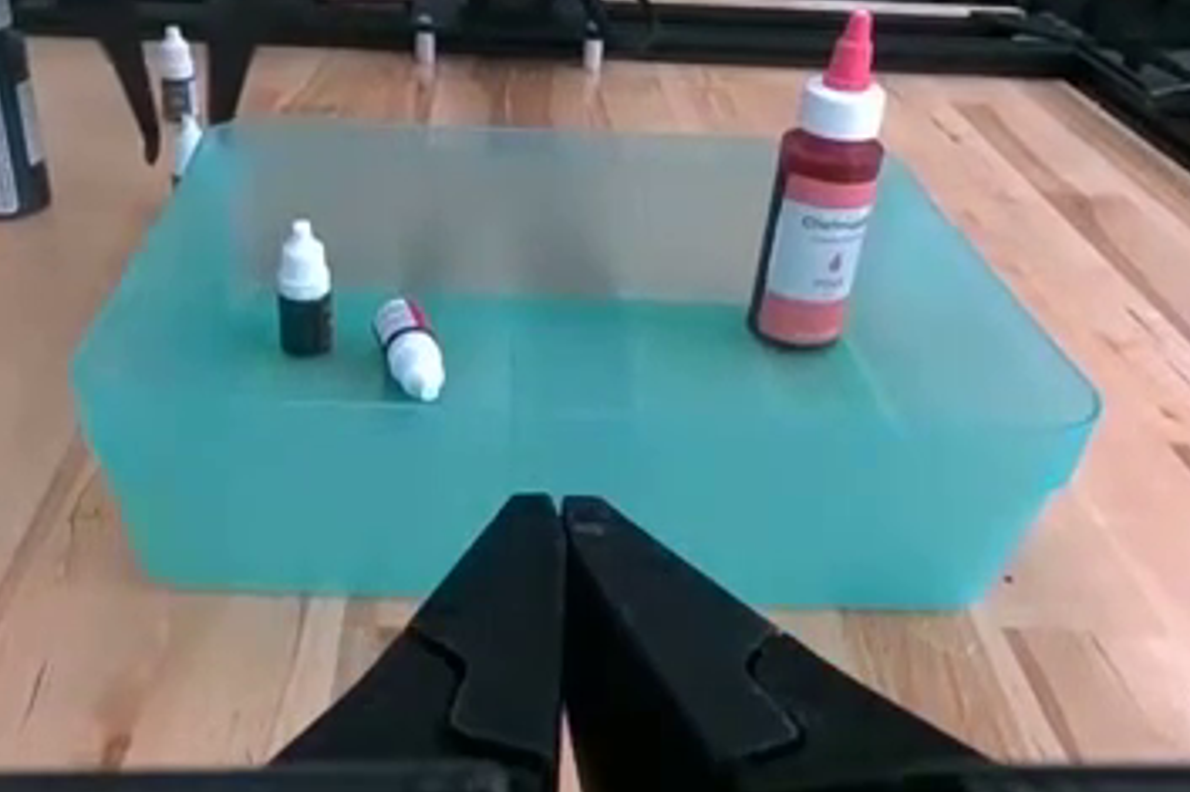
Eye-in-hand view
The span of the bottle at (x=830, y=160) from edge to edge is 1.3 inches.
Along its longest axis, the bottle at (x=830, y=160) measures 4.6 inches.
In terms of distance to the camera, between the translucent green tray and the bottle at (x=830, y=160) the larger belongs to the bottle.
